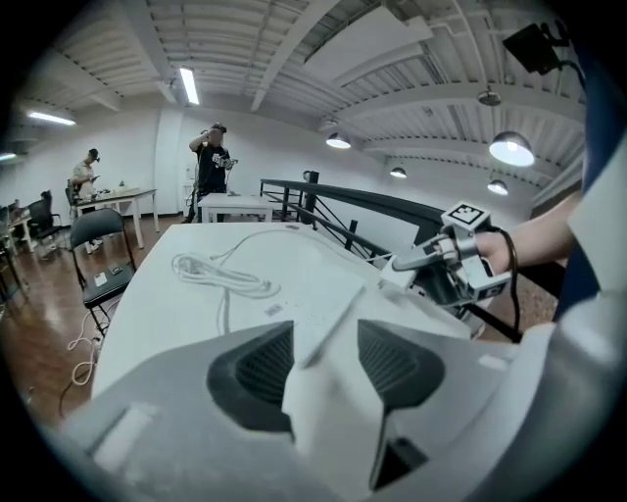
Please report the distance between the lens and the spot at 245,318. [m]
0.192
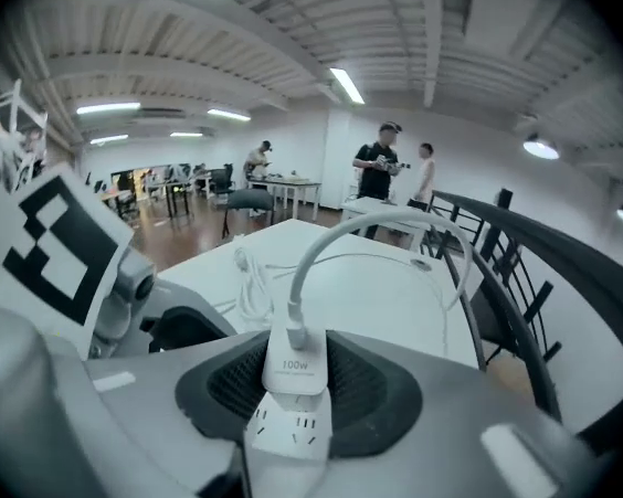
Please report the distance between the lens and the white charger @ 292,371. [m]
0.087
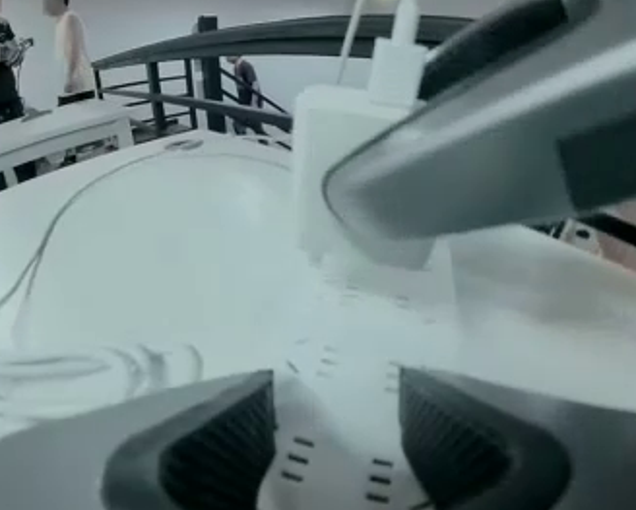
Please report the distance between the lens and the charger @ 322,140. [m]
0.085
